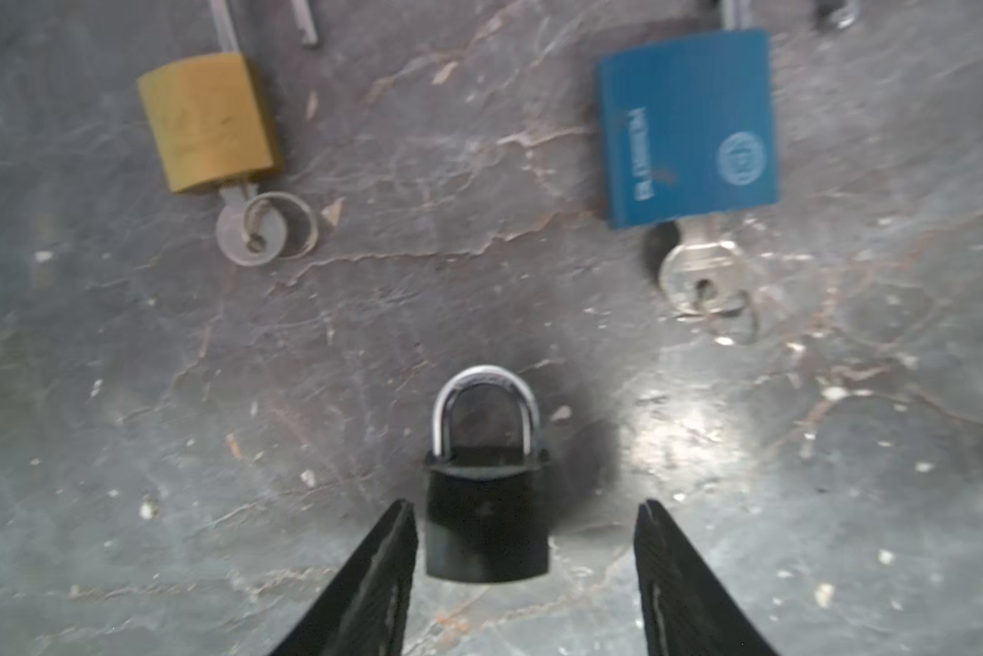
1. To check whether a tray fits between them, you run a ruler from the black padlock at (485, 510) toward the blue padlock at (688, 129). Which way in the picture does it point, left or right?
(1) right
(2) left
(1) right
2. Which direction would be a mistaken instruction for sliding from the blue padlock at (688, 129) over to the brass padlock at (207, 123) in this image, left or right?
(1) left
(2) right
(2) right
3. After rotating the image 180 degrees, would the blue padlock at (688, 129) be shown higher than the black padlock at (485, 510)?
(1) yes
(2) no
(2) no
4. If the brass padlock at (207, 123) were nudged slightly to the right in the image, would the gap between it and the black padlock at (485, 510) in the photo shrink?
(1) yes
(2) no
(1) yes
